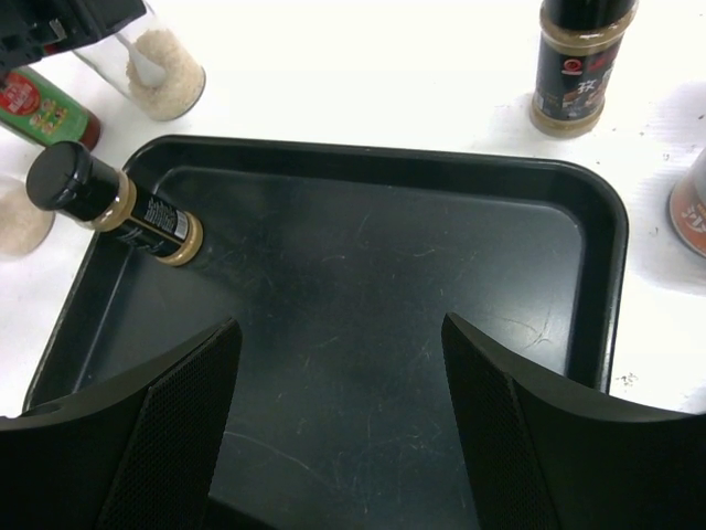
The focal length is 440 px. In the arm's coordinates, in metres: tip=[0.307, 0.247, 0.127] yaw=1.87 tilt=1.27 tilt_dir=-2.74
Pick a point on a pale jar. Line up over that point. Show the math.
Pale jar: at (21, 220)
Spot straight below the gripper: (407, 369)
Error right in the image ≈ -0.308 m
Error up in the image ≈ 0.134 m
Image right, in the arm's axes = (cos(yaw), sin(yaw)) = (cos(1.87), sin(1.87)) = (-0.295, 0.956)
Image up, in the arm's axes = (-sin(yaw), cos(yaw)) = (-0.956, -0.295)
Move = error right × image right + error up × image up = -0.308 × (-0.295, 0.956) + 0.134 × (-0.956, -0.295) = (-0.037, -0.334) m
New position = tip + move = (0.307, 0.247) + (-0.037, -0.334) = (0.270, -0.087) m
Distance to move = √((-0.037)² + (-0.334)²) = 0.336 m
Lined up to begin with (within 0.02 m)? 0.336 ≥ 0.02, so no
